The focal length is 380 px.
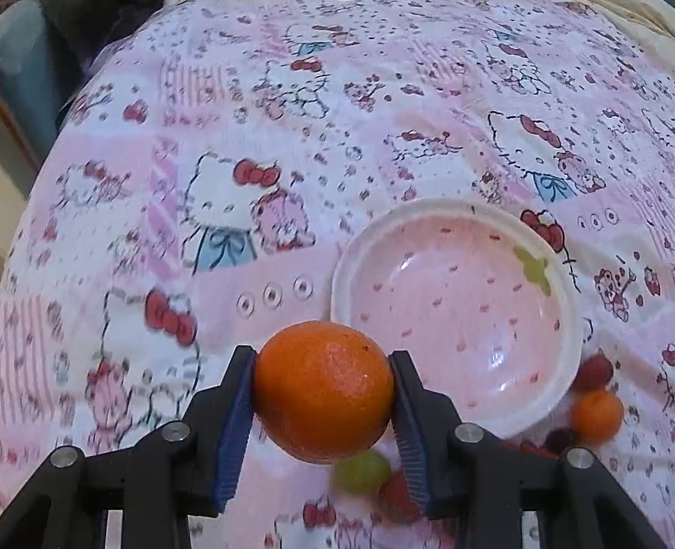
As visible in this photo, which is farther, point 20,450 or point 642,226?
point 642,226

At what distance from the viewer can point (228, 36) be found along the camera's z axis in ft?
1.656

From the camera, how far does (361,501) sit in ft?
0.697

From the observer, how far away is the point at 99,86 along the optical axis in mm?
330

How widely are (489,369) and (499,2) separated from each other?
2.686ft

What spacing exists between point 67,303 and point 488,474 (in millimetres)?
299

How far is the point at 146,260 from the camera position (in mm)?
274

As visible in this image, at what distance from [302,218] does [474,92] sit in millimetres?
292

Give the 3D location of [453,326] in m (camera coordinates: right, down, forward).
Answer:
(0.090, 0.040, 0.286)

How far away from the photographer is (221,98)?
1.292 feet

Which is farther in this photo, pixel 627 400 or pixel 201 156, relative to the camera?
pixel 201 156

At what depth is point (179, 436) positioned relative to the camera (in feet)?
0.238

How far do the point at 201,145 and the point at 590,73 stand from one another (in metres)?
0.612

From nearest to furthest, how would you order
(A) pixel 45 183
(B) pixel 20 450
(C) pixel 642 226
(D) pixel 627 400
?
(B) pixel 20 450 → (D) pixel 627 400 → (A) pixel 45 183 → (C) pixel 642 226

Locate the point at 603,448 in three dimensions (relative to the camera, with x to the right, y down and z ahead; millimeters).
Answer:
(204, 133, 220)

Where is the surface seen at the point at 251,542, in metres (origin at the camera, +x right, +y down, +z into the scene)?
(-0.050, 0.164, 0.189)

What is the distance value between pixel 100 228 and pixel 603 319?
1.450 ft

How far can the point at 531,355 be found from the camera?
26.9 centimetres

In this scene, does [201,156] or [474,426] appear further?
[201,156]

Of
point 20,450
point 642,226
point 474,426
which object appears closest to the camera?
point 474,426

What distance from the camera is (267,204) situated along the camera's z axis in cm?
31.6

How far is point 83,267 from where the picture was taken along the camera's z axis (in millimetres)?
259

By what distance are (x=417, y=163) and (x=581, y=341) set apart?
0.221 m
